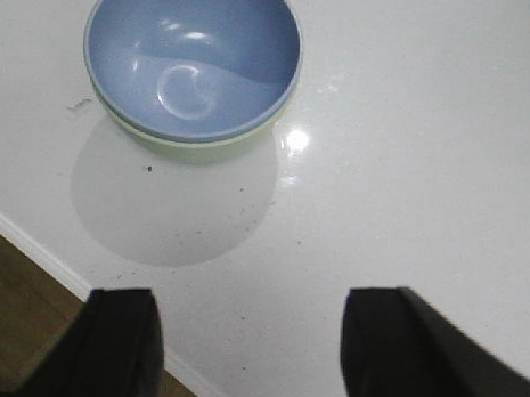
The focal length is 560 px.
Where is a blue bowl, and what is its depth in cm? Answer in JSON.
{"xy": [192, 39], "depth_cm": 40.3}
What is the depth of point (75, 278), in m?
0.348
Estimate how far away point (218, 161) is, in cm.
39.1
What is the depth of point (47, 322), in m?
1.036
